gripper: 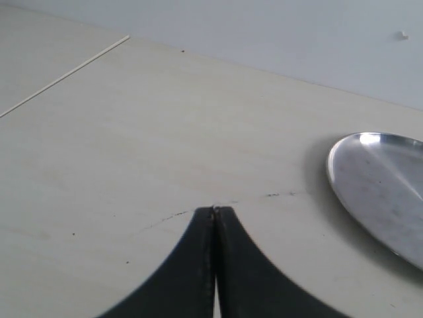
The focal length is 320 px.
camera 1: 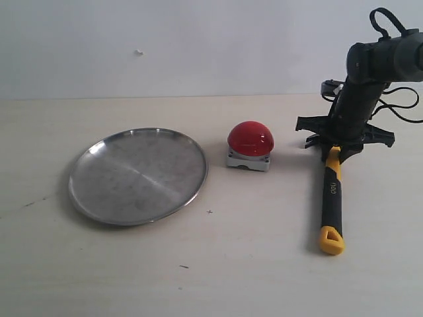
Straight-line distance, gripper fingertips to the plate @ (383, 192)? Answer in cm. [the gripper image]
36.6
